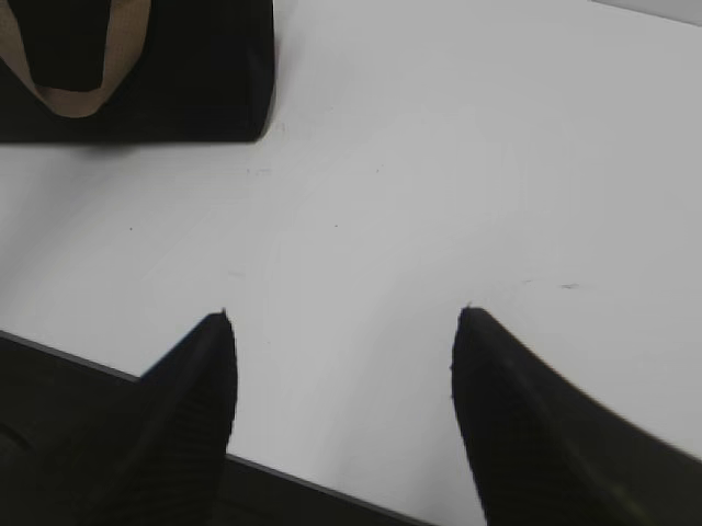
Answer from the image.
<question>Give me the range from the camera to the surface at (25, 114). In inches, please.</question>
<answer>16.6</answer>
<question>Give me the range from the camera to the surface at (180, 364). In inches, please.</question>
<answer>3.6</answer>
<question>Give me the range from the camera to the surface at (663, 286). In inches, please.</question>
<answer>15.6</answer>
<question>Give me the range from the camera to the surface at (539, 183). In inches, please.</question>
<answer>17.6</answer>
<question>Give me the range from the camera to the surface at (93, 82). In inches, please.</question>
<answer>16.0</answer>
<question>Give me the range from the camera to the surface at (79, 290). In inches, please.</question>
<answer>14.6</answer>
